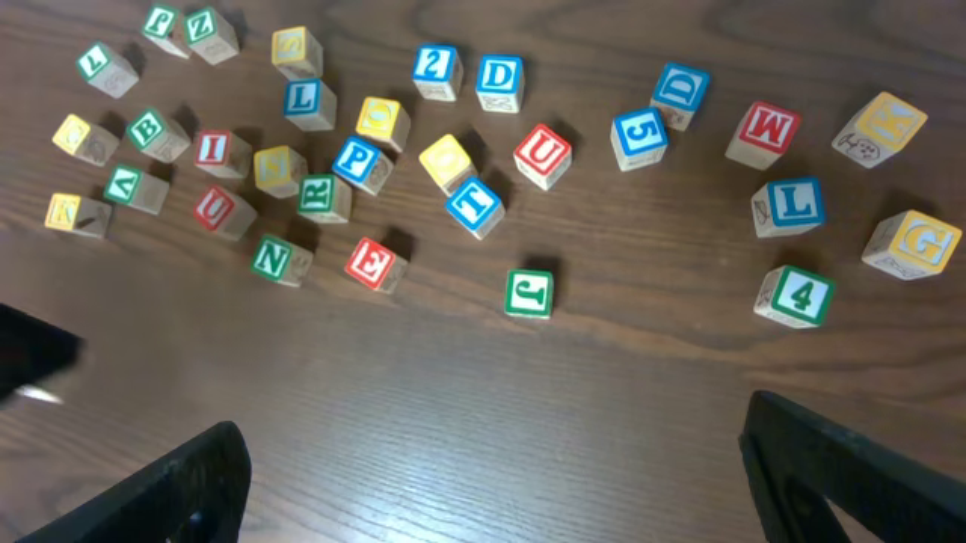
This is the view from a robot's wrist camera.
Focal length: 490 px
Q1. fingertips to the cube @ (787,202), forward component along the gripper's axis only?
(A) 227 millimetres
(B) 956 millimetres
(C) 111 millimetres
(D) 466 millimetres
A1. A

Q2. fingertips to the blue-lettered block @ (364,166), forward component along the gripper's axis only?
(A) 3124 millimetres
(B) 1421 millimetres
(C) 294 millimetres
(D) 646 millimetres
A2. C

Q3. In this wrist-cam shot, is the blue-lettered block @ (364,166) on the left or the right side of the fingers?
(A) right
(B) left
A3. B

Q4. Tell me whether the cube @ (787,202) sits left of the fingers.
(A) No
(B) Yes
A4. A

